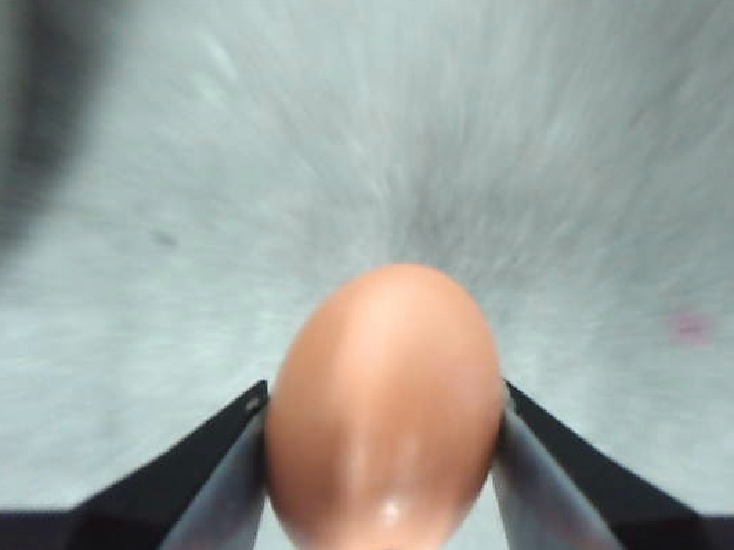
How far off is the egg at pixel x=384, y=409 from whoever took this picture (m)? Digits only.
0.096
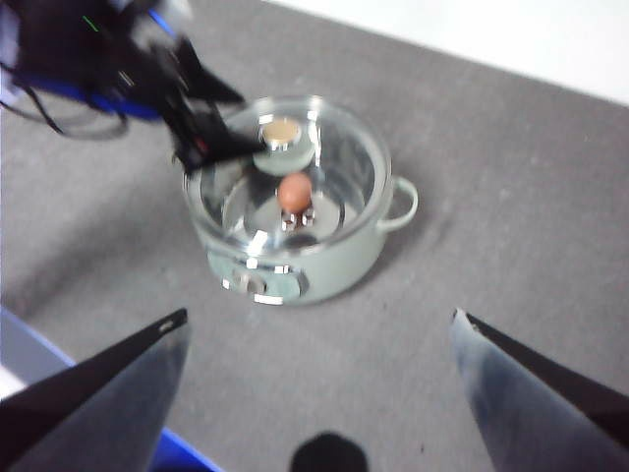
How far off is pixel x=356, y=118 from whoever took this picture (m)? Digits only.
0.547
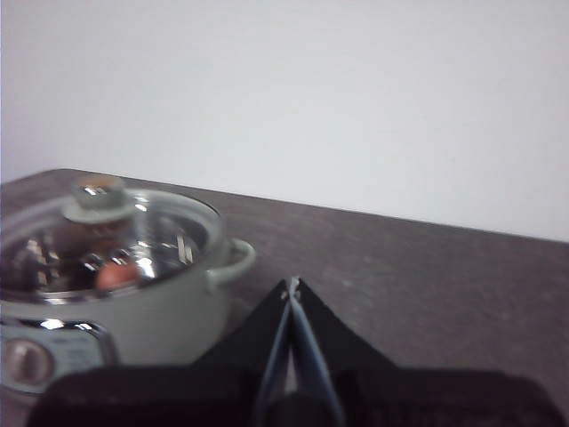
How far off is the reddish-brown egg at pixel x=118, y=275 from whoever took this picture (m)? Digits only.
0.439
